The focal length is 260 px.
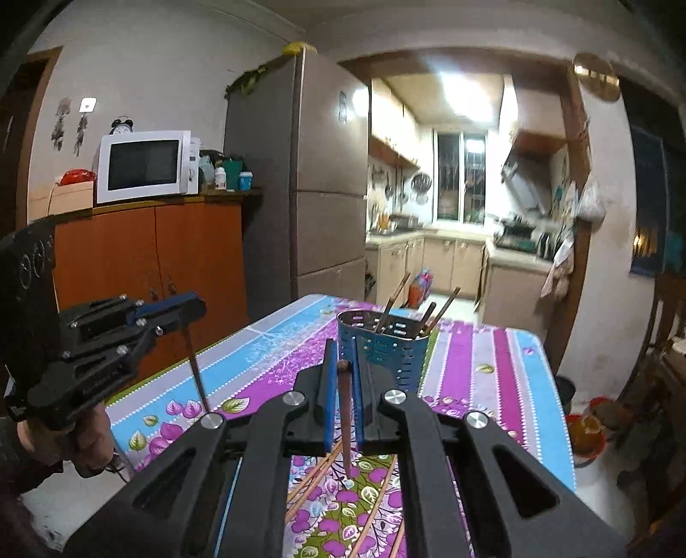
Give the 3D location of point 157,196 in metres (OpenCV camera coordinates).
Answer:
(-0.647, -0.302, 0.704)

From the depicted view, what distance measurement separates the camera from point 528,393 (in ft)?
1.282

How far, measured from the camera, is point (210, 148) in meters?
1.175

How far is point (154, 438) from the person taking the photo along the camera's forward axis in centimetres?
27.9

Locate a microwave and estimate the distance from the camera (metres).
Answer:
(143,165), 0.627 metres

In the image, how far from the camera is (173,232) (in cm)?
79.9

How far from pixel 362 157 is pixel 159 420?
1.419 m

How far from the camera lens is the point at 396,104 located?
7.523 ft

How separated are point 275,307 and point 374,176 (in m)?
2.276

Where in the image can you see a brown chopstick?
(346, 425)

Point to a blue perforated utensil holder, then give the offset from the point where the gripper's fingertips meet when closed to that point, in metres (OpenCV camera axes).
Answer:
(383, 348), offset (0.056, 0.058, 0.248)

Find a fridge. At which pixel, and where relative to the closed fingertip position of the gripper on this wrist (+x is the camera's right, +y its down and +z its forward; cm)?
[296, 180], offset (-19.0, -44.3, 84.3)

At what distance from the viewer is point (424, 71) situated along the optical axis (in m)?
1.307

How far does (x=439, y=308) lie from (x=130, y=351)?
3.005 m

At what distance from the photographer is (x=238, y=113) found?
3.679ft

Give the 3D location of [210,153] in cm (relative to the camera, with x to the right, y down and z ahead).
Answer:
(-61.0, -59.3, 98.0)

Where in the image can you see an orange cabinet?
[150, 261]

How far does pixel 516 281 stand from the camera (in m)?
1.439

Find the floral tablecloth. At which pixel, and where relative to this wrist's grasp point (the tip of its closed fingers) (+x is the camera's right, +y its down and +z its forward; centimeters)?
(481,365), offset (30.0, 14.2, 37.6)

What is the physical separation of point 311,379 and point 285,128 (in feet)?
3.695

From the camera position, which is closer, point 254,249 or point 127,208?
point 127,208

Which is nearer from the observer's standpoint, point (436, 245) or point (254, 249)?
point (254, 249)

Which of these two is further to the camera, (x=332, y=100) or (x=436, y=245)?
(x=436, y=245)
